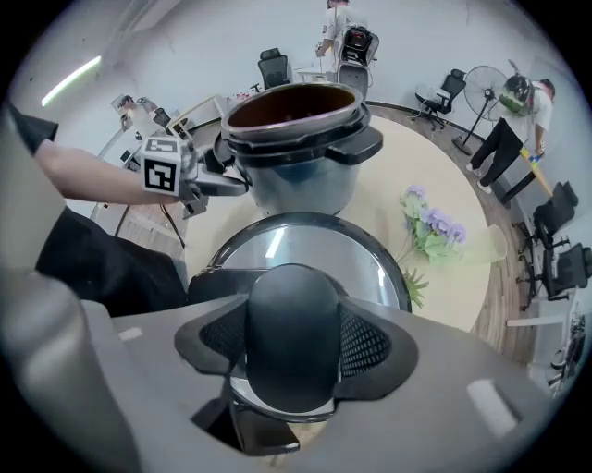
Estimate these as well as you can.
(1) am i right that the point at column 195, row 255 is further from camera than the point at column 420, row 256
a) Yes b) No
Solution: a) Yes
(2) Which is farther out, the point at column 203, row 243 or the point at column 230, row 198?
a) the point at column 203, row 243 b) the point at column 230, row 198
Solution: b) the point at column 230, row 198
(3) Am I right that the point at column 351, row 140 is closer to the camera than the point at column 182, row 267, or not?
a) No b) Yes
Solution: b) Yes
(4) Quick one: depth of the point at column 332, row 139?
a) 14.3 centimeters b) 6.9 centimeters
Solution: a) 14.3 centimeters
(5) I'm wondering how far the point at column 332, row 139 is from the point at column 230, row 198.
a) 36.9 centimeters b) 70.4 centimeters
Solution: a) 36.9 centimeters
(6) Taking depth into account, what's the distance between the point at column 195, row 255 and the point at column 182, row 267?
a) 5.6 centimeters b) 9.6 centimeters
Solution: a) 5.6 centimeters
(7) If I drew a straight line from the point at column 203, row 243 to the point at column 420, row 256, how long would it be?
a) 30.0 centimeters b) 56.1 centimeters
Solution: b) 56.1 centimeters
